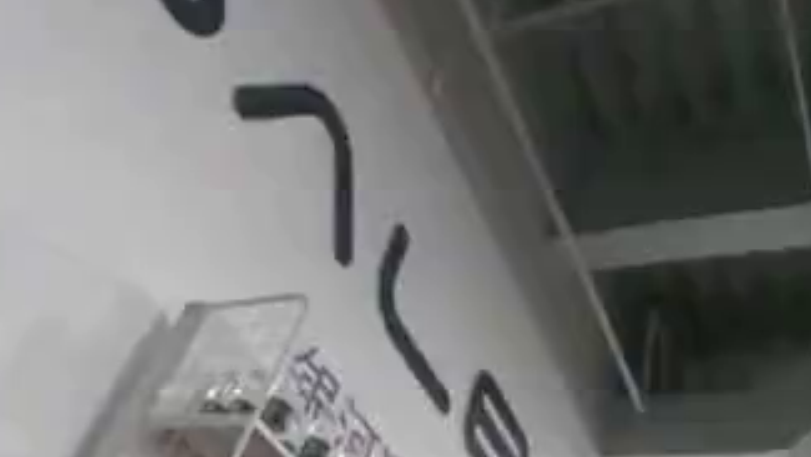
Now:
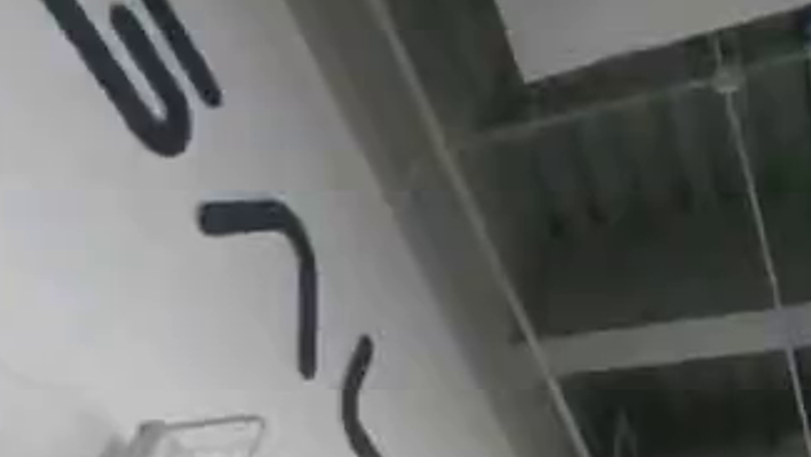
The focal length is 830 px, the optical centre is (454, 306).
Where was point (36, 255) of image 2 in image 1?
[76, 136]
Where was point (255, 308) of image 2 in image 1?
[292, 194]
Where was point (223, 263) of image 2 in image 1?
[258, 149]
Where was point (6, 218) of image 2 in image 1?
[45, 97]
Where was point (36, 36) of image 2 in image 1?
out of view
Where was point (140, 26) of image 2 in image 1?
out of view
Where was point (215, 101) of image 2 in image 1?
out of view
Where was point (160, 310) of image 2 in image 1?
[200, 194]
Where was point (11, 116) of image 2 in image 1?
out of view
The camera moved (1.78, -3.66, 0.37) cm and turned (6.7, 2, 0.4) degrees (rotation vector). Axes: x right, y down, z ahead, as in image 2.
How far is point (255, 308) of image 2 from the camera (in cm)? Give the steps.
In image 1: (292, 194)
Lens distortion: small
Corrected for the turn = (292, 194) rotated by (-6.7, -2, -0.4) degrees = (263, 293)
Disparity in y = 293 - 308 = -15 px
Pixels from centre = 293 - 306 = -13 px
Depth = (focal length · move down - pixels from centre · move ahead) / disparity = (830 · (-3.66) - (-13) · 0.37) / (-15) = (-3037.8 - (-4.81)) / (-15) = -3032.99 / (-15) = 202.2 cm
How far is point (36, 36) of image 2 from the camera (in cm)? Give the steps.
In image 1: out of view, so can't triangulate
Estimated depth ≈ 157.7 cm
